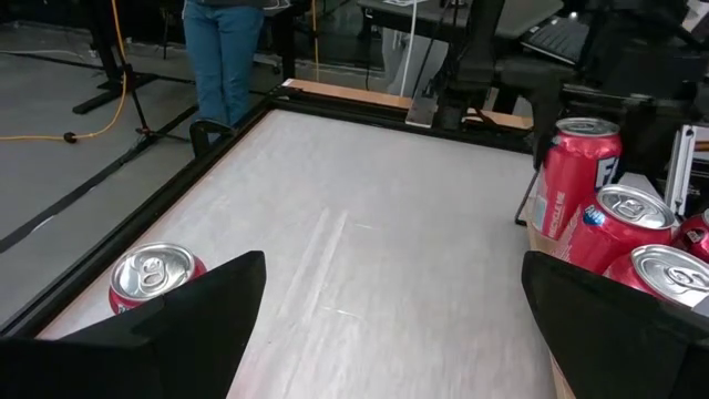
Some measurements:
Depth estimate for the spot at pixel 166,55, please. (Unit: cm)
321 cm
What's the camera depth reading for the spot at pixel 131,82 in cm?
233 cm
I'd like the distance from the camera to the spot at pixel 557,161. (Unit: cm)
34 cm
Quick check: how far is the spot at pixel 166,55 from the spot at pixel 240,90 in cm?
204 cm
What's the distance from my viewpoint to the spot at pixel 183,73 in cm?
293 cm
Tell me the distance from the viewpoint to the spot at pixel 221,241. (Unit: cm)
44 cm
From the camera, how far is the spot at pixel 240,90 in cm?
173 cm
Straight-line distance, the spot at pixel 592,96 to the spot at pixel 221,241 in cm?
42 cm
